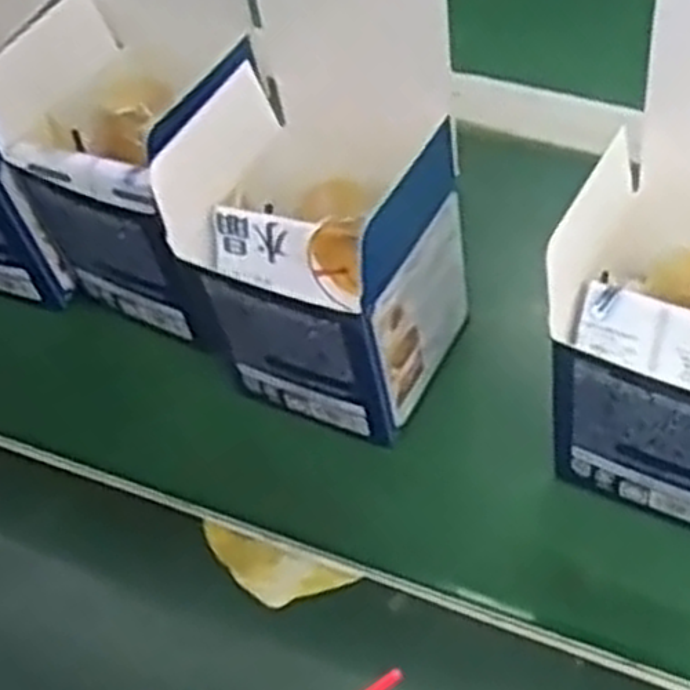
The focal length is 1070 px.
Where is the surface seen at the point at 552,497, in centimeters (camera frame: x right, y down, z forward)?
(9.0, 6.6, 45.1)

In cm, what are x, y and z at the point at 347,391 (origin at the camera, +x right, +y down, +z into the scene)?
(0.2, 1.9, 44.2)

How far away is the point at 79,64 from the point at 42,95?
2.2 centimetres

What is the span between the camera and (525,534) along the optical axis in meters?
0.459

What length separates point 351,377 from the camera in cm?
43.3

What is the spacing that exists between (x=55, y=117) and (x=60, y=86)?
0.014 m

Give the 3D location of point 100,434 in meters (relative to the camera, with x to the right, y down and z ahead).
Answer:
(-0.133, 0.050, 0.618)

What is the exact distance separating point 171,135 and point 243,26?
2.42 inches

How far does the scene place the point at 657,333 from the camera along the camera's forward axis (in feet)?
1.227

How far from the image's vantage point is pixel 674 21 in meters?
0.353

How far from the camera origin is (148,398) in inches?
22.88

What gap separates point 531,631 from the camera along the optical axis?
400 mm

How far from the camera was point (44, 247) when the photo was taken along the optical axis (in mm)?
516

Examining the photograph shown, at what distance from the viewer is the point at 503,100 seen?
0.602 m

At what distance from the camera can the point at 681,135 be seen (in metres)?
0.383

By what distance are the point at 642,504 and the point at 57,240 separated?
0.286 meters
